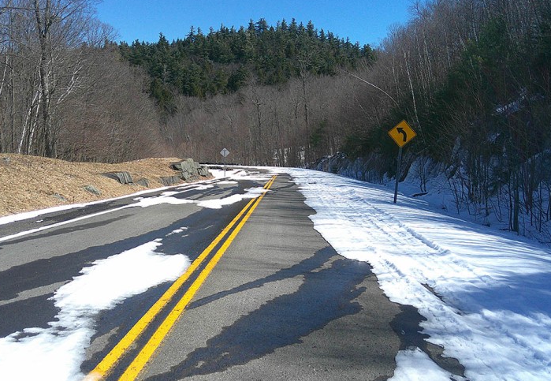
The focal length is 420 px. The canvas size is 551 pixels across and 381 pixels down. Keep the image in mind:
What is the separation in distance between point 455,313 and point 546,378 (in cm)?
131

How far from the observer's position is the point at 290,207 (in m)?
13.7

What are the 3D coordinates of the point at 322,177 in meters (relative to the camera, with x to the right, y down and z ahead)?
(3.64, -1.07, 33.49)

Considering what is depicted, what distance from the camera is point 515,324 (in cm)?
438

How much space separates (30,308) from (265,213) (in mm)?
8214

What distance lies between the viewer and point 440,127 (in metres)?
22.9

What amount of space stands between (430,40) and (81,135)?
2662 centimetres

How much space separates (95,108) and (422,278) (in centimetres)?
3137

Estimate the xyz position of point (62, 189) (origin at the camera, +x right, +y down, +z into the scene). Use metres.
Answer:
(-7.59, -0.03, 14.69)

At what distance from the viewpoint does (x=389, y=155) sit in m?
31.9

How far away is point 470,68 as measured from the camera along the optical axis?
18288 millimetres

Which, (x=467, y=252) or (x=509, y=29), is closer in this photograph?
(x=467, y=252)

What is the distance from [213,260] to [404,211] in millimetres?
8017

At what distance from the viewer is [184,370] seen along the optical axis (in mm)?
3241

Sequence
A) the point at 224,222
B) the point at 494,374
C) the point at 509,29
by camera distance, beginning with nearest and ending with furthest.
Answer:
the point at 494,374
the point at 224,222
the point at 509,29

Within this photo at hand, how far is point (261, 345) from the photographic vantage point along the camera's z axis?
374cm

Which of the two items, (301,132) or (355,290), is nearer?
(355,290)

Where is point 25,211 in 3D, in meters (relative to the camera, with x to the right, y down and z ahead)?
(-7.01, 0.60, 11.53)

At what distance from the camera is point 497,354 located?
148 inches

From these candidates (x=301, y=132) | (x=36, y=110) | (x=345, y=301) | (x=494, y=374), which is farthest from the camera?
(x=301, y=132)

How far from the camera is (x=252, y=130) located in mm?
78390

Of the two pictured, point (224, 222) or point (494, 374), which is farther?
point (224, 222)

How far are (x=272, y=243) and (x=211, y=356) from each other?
462 cm
